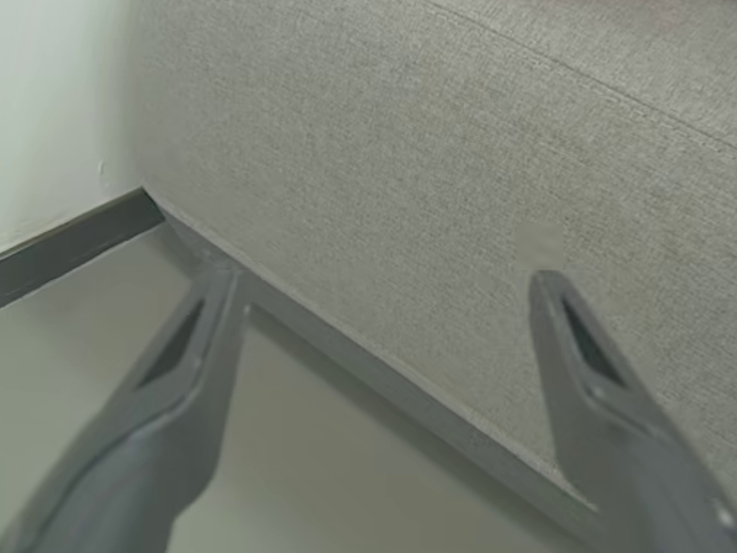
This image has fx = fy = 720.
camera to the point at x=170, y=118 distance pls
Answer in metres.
about 0.47 m
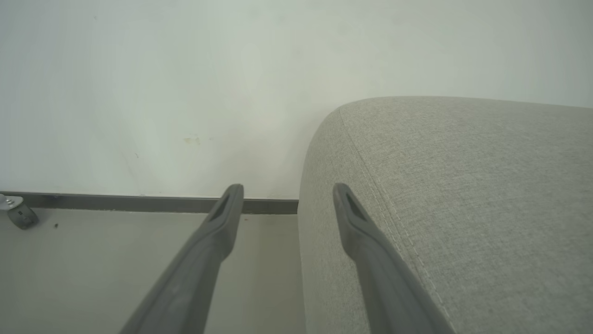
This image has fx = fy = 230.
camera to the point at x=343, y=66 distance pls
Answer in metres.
about 0.38 m
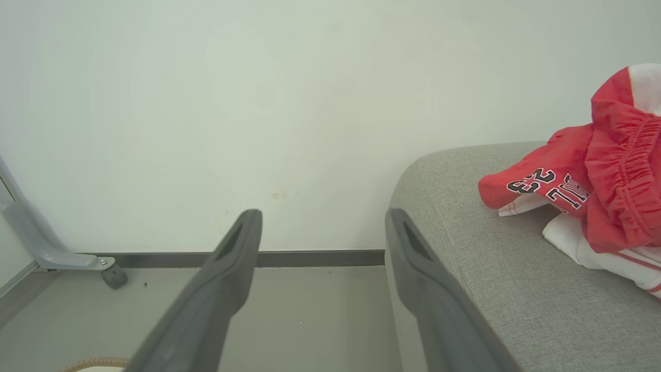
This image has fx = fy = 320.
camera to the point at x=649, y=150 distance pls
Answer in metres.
about 0.20 m
